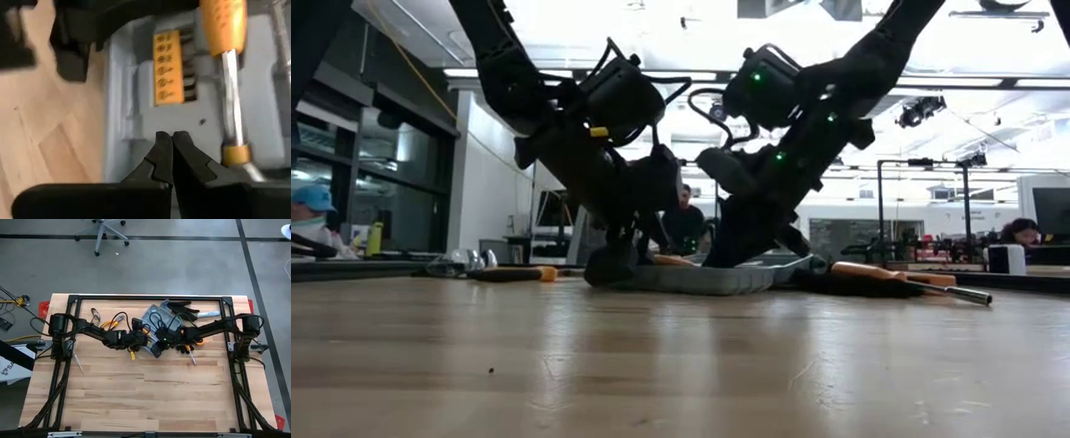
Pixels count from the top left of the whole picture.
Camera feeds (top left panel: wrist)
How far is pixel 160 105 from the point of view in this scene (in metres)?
0.13

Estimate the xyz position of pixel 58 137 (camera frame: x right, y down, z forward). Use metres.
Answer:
(-0.069, 0.022, 0.160)

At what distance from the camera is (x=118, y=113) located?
0.439ft

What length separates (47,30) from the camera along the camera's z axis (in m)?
0.19

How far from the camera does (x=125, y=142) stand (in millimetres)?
131

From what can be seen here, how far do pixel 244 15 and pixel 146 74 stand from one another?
69mm

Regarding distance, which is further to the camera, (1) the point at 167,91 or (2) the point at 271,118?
(1) the point at 167,91

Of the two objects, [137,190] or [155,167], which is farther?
[155,167]

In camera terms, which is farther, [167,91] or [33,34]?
[33,34]

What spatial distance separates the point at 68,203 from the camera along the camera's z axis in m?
0.04

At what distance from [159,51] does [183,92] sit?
0.03 meters

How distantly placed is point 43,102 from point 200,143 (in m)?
0.14

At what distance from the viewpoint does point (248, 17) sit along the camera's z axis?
0.12m

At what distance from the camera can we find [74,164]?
5.87 inches

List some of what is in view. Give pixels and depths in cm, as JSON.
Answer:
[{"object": "yellow bit holder", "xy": [167, 67], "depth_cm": 13.0}, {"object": "tray floor", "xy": [142, 131], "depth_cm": 12.8}]

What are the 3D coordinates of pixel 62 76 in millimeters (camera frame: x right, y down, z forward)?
(-60, -24, 145)

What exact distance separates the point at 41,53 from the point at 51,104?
0.05m

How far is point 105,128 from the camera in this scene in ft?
0.43
